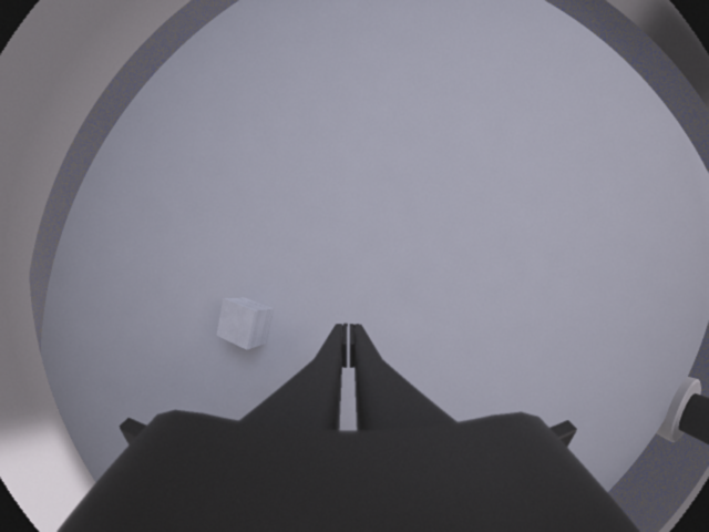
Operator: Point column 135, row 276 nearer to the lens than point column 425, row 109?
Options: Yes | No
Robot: No
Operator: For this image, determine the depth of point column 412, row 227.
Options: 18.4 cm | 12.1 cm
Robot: 18.4 cm
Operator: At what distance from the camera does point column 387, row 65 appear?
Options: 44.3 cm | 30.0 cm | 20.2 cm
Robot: 20.2 cm
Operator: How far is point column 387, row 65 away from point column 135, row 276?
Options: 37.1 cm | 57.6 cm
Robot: 37.1 cm
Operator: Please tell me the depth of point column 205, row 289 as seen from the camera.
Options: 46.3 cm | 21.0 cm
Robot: 21.0 cm
